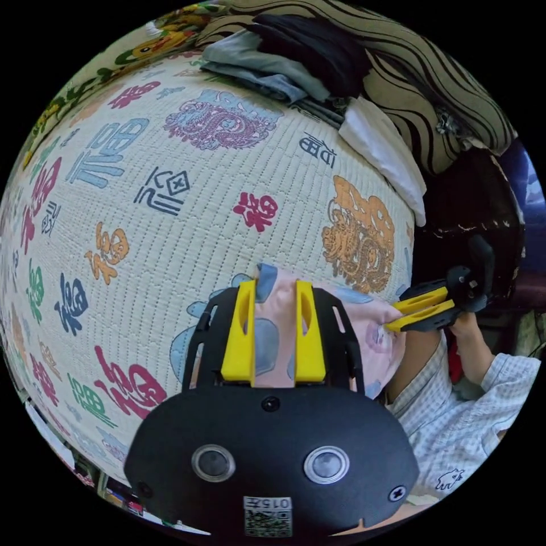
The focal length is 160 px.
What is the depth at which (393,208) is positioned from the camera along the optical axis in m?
0.256

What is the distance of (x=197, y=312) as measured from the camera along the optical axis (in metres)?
0.150

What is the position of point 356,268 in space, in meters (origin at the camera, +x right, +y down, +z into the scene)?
(0.118, -0.015, 0.214)

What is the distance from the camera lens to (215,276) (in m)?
0.156

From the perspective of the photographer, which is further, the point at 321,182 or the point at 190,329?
the point at 321,182

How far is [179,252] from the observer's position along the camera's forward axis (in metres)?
0.145

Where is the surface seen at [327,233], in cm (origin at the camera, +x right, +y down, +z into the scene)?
(6.8, -6.0, 19.8)

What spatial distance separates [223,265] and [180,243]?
0.168 feet

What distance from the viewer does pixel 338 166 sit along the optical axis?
211 mm

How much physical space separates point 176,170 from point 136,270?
0.122 m

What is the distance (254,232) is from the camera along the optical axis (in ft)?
0.554

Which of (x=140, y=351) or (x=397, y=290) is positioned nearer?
(x=140, y=351)

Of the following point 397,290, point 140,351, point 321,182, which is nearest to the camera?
point 140,351

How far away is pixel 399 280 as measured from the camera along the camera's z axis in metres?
0.253

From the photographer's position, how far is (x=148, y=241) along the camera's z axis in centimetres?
13.3

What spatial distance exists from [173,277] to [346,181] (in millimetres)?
278

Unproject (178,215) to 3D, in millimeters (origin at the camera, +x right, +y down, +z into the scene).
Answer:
(-103, -68, 143)

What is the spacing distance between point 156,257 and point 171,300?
0.157 ft

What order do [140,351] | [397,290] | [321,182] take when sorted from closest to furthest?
[140,351]
[321,182]
[397,290]

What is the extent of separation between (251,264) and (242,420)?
143mm

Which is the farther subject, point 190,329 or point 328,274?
point 328,274

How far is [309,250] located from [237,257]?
0.086m

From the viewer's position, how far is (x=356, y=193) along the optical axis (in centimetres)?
22.0
